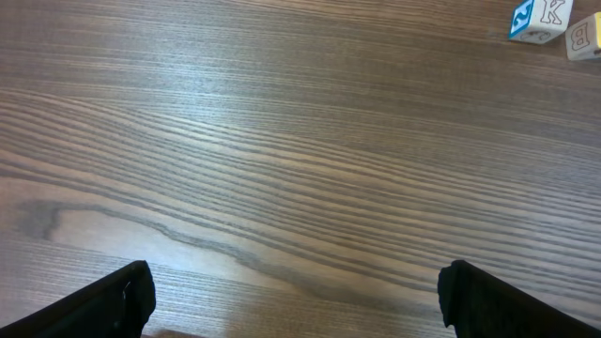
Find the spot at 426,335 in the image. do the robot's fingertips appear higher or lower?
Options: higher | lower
higher

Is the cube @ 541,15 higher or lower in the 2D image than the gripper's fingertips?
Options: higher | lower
higher

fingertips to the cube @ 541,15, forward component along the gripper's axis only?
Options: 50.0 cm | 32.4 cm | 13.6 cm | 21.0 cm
21.0 cm

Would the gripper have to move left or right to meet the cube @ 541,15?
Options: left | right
right

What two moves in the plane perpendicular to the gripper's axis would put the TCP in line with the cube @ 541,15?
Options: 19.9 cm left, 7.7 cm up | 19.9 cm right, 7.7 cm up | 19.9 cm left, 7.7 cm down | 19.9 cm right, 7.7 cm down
19.9 cm right, 7.7 cm up

